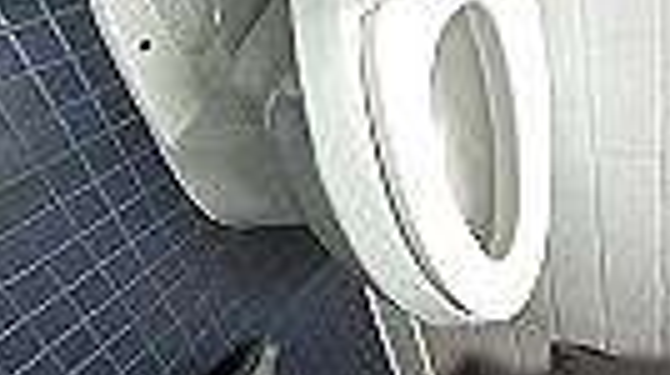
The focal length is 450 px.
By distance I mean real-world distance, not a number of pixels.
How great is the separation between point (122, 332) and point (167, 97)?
353mm

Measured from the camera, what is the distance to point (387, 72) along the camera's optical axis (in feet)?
1.113

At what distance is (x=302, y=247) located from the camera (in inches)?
37.07

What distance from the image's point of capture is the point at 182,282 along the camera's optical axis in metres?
0.724

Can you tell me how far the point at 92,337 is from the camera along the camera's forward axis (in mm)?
615

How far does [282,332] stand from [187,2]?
62.7 centimetres

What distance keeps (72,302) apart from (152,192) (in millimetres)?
187

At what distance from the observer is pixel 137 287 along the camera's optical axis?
2.182ft

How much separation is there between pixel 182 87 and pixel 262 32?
0.268 meters

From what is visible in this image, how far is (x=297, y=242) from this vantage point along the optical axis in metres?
0.926

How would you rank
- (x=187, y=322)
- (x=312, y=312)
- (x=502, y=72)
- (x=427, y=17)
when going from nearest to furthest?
(x=427, y=17) → (x=502, y=72) → (x=187, y=322) → (x=312, y=312)

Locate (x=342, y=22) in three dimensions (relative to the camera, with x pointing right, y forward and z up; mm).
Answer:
(5, 328, 121)

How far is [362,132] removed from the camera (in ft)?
1.142

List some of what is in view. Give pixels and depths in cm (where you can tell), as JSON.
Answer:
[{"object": "white tiled wall", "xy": [667, 122]}, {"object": "toilet", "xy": [222, 152], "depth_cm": 62.3}, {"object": "open bowl", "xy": [467, 122], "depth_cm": 56.7}]

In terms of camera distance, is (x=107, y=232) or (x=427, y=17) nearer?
(x=427, y=17)

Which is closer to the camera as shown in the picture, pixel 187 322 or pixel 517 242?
pixel 517 242

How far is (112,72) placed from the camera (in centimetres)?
62.5

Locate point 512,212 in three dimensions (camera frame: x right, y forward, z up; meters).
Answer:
(0.217, 0.557, -0.030)
